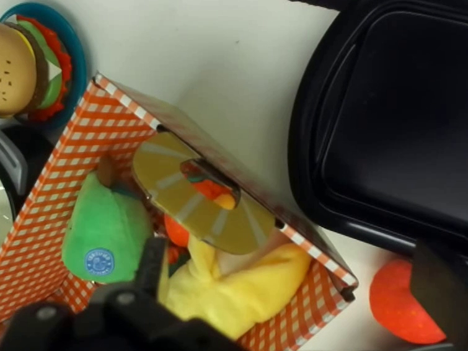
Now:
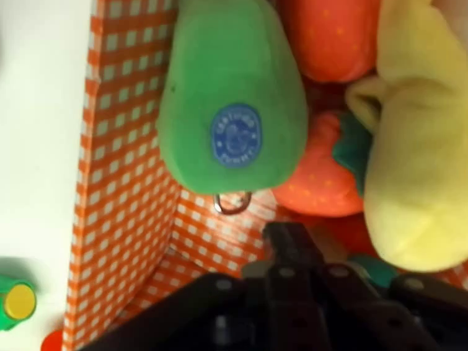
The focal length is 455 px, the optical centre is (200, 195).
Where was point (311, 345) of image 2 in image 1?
on the gripper
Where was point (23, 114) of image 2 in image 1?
hidden
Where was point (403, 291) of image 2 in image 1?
on the gripper
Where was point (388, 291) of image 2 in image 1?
on the gripper
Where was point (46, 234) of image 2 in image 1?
hidden
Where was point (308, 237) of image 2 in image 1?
on the gripper
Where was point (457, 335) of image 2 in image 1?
on the gripper
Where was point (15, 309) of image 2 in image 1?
out of view
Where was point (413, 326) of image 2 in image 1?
on the gripper
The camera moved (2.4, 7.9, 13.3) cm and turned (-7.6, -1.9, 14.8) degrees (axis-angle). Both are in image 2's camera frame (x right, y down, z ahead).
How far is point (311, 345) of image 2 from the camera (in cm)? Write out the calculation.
In image 1: it moves with the camera, so can't triangulate
Depth ≈ 9.1 cm
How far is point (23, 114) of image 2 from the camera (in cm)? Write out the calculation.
In image 1: hidden, so can't triangulate
Depth ≈ 29.8 cm
